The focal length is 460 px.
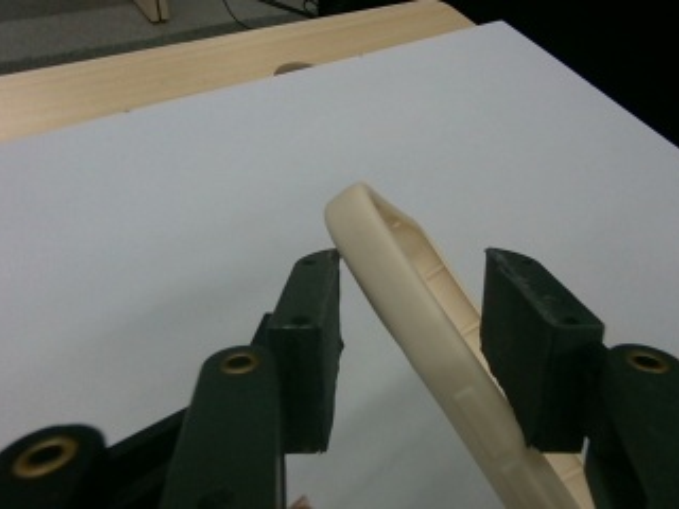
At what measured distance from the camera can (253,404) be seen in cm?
6.1

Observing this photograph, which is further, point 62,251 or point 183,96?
point 183,96

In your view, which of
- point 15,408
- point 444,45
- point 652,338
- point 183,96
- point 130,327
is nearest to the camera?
point 15,408

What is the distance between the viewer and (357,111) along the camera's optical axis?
354 millimetres

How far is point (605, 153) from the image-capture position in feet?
1.23

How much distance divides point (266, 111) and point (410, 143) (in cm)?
10.8

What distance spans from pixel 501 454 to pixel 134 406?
17.9 centimetres

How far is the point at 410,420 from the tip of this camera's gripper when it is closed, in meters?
0.13

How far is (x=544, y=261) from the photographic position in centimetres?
29.4

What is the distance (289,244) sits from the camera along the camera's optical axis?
27.2 cm

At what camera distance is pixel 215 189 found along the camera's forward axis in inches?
11.38

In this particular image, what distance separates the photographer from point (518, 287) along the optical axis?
0.276 ft

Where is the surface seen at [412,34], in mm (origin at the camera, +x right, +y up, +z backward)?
(76, 225, -466)

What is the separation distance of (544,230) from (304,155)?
17.4 centimetres

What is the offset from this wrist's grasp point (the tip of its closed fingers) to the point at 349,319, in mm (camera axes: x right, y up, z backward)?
(-13, -28, -138)

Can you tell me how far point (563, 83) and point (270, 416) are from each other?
474 millimetres

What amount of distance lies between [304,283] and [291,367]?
2.0 centimetres

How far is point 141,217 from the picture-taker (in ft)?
0.88

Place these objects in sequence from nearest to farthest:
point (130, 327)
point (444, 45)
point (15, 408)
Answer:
1. point (15, 408)
2. point (130, 327)
3. point (444, 45)

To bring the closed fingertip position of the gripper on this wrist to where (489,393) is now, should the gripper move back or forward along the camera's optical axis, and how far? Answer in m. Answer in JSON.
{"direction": "back", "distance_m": 0.030}

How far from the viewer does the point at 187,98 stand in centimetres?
33.3

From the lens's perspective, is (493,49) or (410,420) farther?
(493,49)

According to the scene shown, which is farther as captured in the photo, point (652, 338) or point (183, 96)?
point (183, 96)

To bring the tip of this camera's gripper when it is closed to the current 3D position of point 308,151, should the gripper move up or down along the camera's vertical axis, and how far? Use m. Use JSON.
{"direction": "up", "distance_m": 0.078}

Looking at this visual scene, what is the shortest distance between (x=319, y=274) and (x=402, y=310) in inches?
0.74

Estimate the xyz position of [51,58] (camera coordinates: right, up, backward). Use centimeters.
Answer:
(-75.3, 51.7, -126.8)

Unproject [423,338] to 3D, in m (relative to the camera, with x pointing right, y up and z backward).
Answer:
(0.016, -0.016, -0.086)
